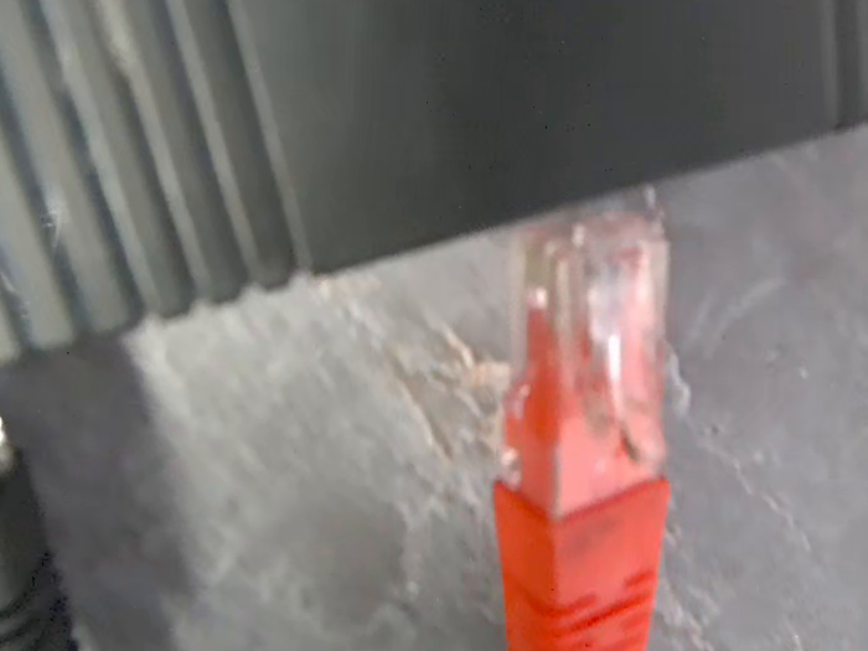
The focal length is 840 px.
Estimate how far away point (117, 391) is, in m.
0.076
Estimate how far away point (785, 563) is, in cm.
10.7
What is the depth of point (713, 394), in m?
0.097
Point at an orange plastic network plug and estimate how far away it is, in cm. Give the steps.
Location: (583, 495)
Endpoints: (506, 613), (651, 613)
Size in pixels = 651 - 506 = 145 px
Physical size: about 1.3 cm
Depth = focal length * physical size / size in pixels = 840 * 1.3 / 145 = 7.5 cm
